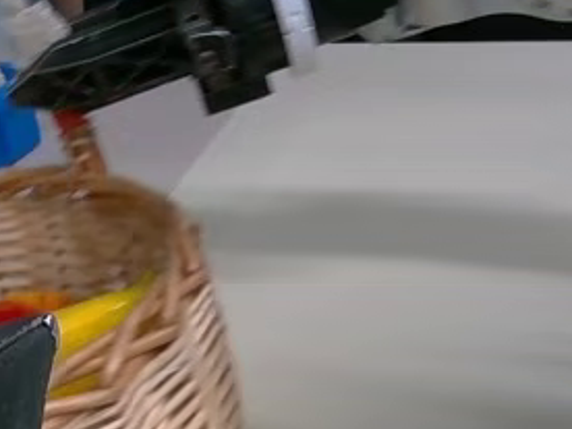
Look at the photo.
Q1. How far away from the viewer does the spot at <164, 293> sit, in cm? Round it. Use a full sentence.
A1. The distance between the lens and the spot at <164, 293> is 29 cm.

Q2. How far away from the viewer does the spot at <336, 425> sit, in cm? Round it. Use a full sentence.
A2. The distance between the lens and the spot at <336, 425> is 35 cm.

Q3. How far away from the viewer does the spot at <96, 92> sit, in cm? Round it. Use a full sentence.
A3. The distance between the lens and the spot at <96, 92> is 32 cm.

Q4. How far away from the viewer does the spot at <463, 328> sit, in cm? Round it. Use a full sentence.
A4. The distance between the lens and the spot at <463, 328> is 40 cm.

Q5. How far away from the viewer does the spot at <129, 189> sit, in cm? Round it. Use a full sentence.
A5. The distance between the lens and the spot at <129, 189> is 36 cm.

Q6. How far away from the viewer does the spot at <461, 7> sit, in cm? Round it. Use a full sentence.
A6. The distance between the lens and the spot at <461, 7> is 31 cm.

